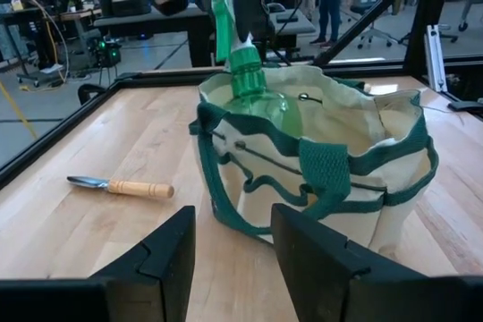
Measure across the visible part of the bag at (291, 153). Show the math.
Actual size ≈ 15.6 cm
Opposite edges: (195, 145), (436, 167)
Apparent size = √((436 - 195)² + (167 - 145)²) = 242 px
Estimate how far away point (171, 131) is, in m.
0.531
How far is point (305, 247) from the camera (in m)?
0.076
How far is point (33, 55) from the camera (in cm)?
419.6
